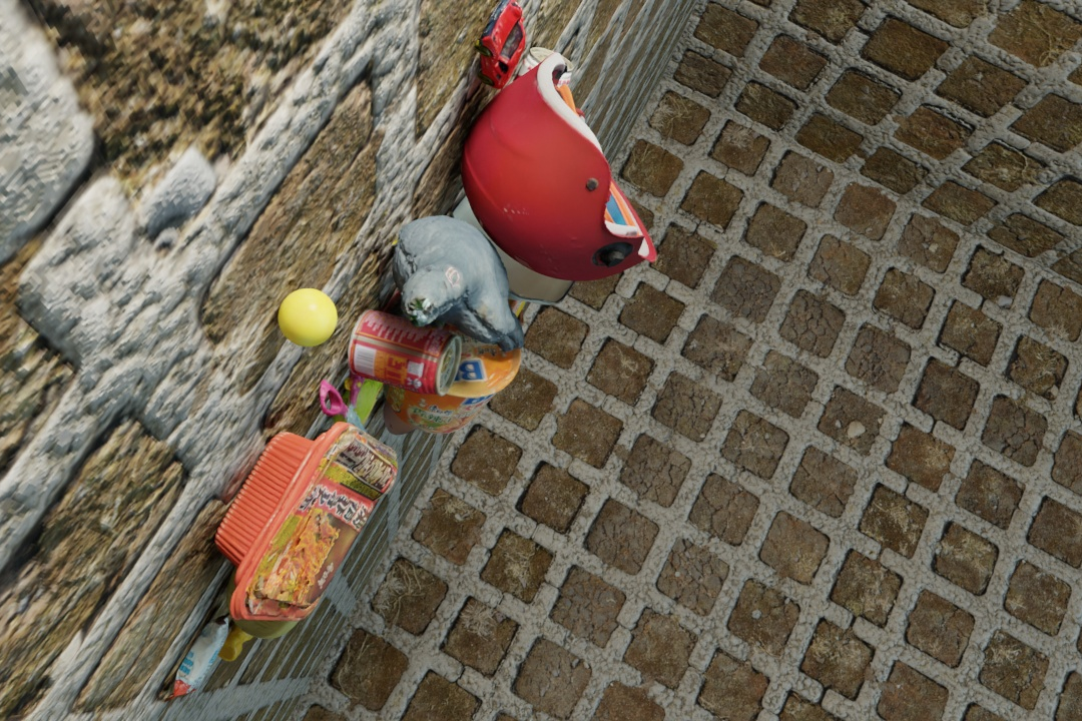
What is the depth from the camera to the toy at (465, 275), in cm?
85.8
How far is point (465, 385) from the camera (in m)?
1.008
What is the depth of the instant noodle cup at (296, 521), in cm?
82.6
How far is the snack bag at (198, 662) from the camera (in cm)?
93.9
